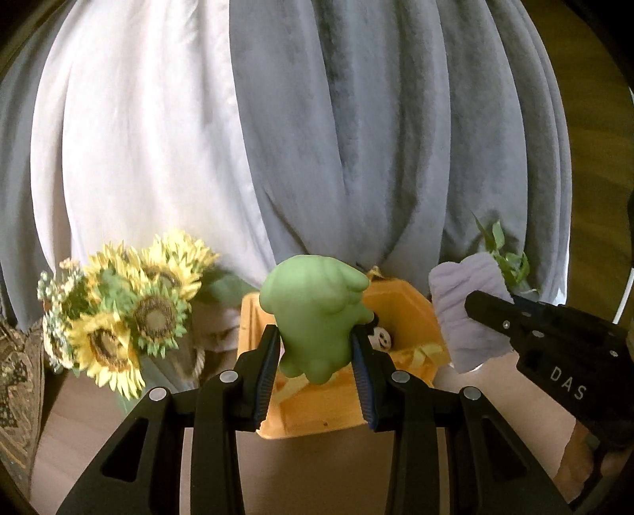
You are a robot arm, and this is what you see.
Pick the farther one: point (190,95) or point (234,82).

Point (234,82).

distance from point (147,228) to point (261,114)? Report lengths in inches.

Roughly 10 inches.

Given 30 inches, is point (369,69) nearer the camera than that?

Yes.

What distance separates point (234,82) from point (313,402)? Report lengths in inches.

Roughly 20 inches.

